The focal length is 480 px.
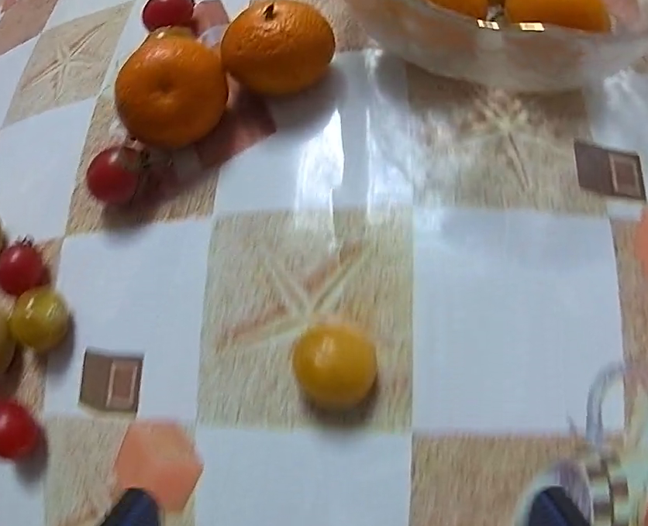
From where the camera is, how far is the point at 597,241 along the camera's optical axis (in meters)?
0.13

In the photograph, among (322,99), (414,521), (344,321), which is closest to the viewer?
(414,521)

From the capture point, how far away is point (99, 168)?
0.14 metres

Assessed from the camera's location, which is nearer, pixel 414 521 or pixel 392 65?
pixel 414 521

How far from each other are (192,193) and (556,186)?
11.7 centimetres

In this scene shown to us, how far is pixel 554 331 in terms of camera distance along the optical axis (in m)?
0.12

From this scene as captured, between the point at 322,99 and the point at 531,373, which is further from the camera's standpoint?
the point at 322,99

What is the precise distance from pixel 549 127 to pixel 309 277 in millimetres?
94

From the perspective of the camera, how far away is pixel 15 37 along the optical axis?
22.3 centimetres

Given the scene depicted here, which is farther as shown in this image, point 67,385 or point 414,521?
point 67,385

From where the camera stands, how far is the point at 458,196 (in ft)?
0.46

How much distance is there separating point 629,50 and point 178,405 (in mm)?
168

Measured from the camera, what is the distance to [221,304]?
0.14 m

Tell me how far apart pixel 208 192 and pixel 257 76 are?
0.137 feet

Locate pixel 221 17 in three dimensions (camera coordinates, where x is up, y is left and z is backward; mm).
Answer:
(109, 44, -185)

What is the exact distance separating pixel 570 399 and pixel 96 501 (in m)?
0.15

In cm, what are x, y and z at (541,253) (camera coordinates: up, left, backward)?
(0.5, -6.3, -13.0)

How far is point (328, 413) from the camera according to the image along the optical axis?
12.6 cm

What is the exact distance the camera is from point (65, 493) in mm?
132

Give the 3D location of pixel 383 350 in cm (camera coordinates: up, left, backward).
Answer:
(-2.4, -1.6, -12.9)

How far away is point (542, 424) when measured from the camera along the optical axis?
11.5cm

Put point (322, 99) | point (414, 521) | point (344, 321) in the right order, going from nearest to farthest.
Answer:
point (414, 521) → point (344, 321) → point (322, 99)

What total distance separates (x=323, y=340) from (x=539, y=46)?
0.309 ft
